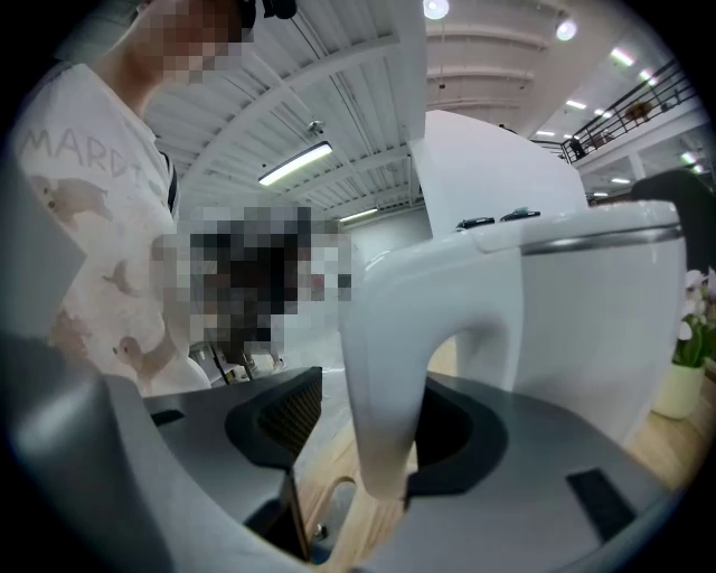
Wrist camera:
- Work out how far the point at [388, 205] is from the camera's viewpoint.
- approximately 445 centimeters
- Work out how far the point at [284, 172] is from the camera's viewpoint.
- approximately 194 centimeters
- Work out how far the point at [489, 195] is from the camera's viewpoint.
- approximately 206 centimeters
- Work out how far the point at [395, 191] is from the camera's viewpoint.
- approximately 399 centimeters
